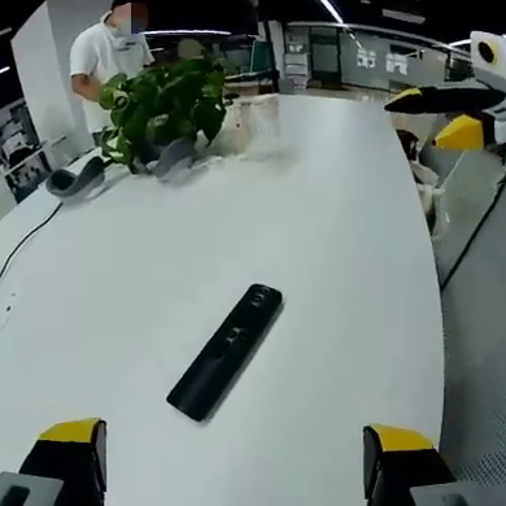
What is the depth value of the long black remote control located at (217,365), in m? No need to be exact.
0.23m
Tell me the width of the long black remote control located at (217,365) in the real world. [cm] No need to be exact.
4cm
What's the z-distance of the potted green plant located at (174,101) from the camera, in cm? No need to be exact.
48cm
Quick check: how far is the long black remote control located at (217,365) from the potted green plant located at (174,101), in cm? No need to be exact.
55cm
